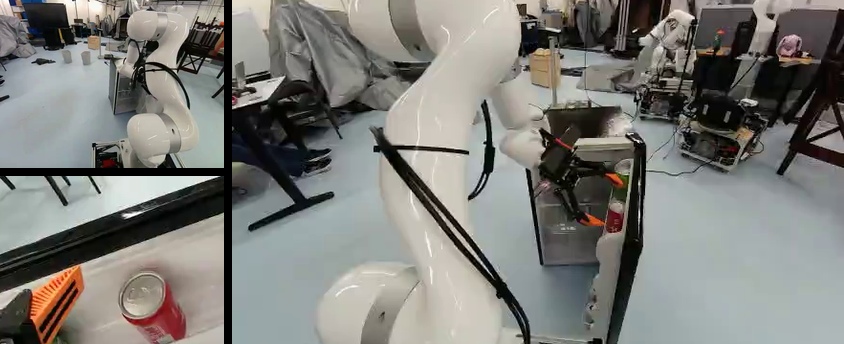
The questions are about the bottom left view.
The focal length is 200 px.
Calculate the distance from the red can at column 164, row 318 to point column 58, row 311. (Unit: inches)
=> 4.2 inches
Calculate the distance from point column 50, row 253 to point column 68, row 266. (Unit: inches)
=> 0.9 inches
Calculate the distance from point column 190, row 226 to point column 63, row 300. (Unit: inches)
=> 5.1 inches
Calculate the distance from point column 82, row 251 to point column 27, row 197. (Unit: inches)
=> 103.4 inches
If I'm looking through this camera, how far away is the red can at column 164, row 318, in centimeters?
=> 21.2 centimeters
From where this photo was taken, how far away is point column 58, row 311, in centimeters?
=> 15.8 centimeters
